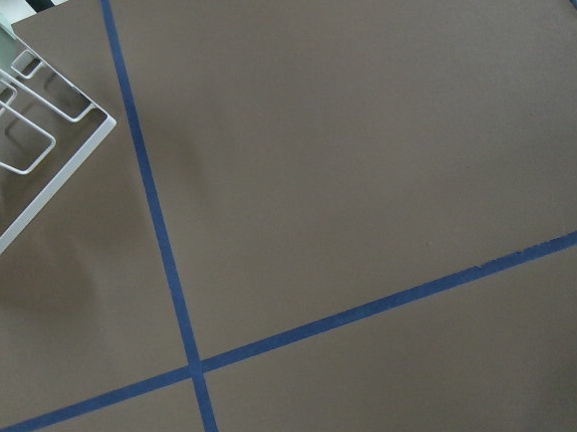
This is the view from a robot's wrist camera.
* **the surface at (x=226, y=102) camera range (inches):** 16.7
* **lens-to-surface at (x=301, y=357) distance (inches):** 14.0
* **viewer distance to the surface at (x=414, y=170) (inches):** 15.0
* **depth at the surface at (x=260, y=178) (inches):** 15.7
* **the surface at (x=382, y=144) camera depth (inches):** 15.4
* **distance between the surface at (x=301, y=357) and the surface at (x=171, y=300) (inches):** 4.6
